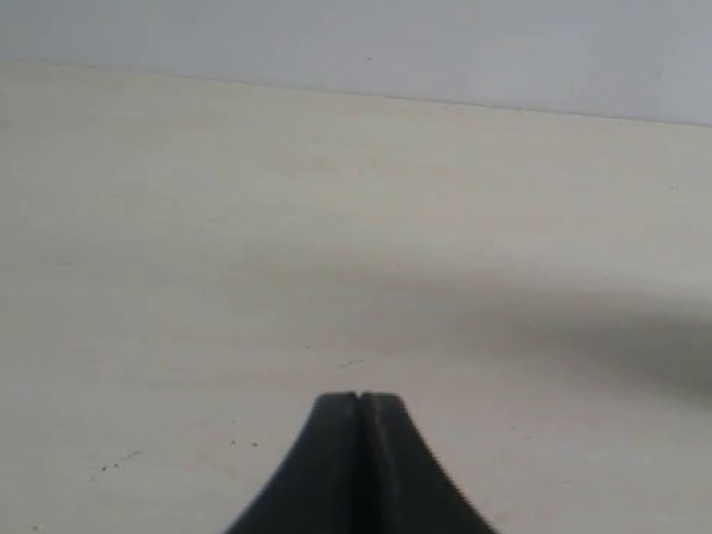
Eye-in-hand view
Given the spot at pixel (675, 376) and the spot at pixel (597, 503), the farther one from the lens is the spot at pixel (675, 376).
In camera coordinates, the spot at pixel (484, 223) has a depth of 50.2 centimeters.
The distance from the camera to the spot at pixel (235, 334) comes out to 39.4 centimeters.
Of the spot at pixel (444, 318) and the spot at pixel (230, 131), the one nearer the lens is the spot at pixel (444, 318).
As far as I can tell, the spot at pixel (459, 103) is 66.8 centimeters from the camera.
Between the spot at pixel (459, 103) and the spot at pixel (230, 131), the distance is 21.5 centimeters.
